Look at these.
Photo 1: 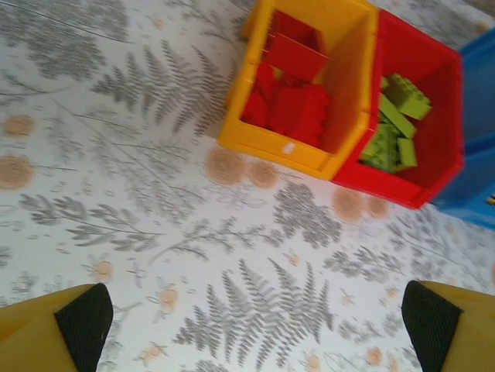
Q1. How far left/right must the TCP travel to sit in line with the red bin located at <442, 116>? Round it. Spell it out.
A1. right by twenty-one centimetres

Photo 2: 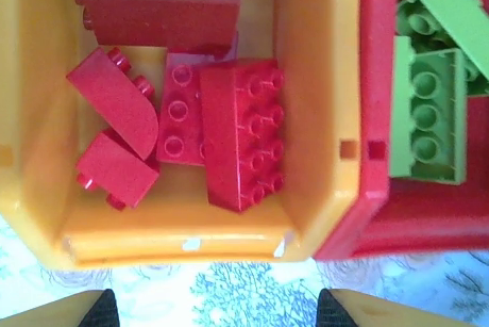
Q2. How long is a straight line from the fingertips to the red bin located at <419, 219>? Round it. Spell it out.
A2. thirteen centimetres

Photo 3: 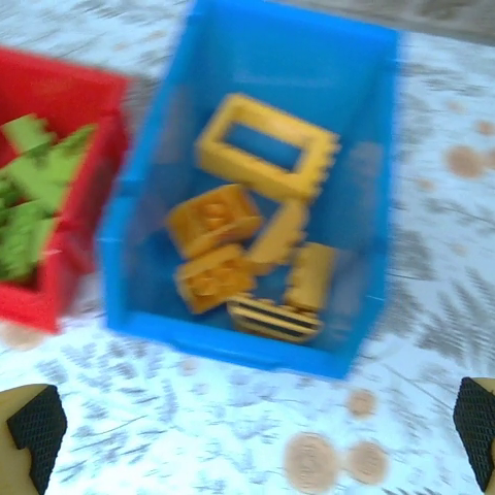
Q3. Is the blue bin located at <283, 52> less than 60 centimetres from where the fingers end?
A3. yes

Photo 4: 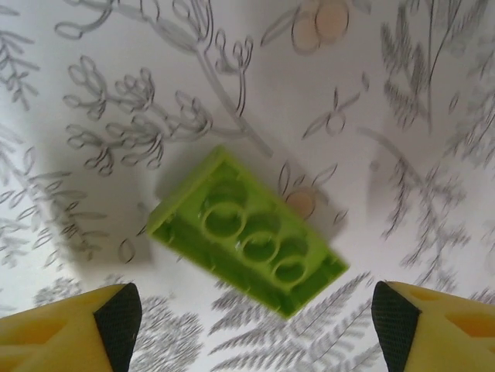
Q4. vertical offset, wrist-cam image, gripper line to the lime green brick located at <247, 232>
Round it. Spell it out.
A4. up by two centimetres

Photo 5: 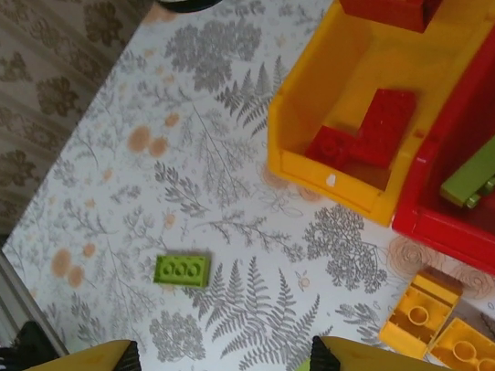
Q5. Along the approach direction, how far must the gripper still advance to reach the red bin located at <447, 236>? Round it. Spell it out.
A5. fourteen centimetres

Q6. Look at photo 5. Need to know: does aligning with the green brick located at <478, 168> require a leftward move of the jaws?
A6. no

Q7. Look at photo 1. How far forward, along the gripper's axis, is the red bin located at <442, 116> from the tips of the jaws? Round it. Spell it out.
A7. twenty-six centimetres

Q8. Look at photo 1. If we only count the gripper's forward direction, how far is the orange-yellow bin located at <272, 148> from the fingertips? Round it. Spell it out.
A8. twenty centimetres

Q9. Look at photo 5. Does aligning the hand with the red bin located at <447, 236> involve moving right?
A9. yes

